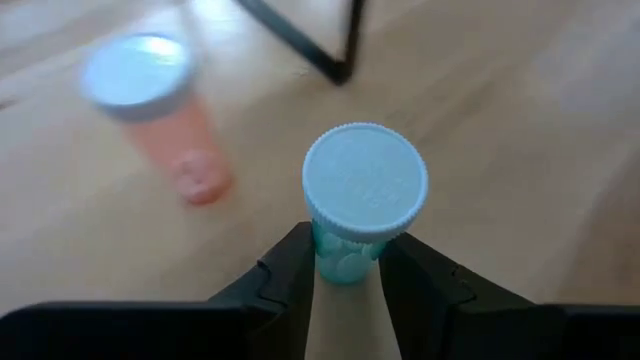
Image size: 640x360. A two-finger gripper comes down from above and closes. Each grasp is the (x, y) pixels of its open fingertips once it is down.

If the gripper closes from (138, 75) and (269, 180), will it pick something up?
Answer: Yes

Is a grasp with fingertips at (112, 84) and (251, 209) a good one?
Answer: Yes

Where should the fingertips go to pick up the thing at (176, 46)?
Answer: [[104, 173], [241, 108]]

